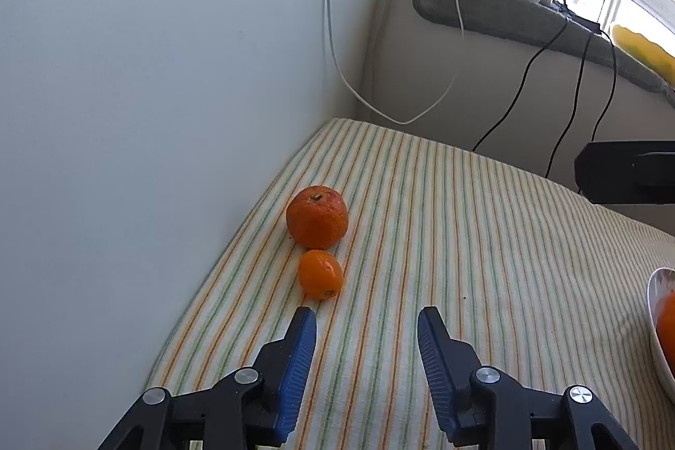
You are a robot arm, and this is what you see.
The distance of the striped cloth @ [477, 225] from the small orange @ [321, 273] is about 13.6 cm.
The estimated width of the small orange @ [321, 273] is 2.4 cm.
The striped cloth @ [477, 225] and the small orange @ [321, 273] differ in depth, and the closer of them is the small orange.
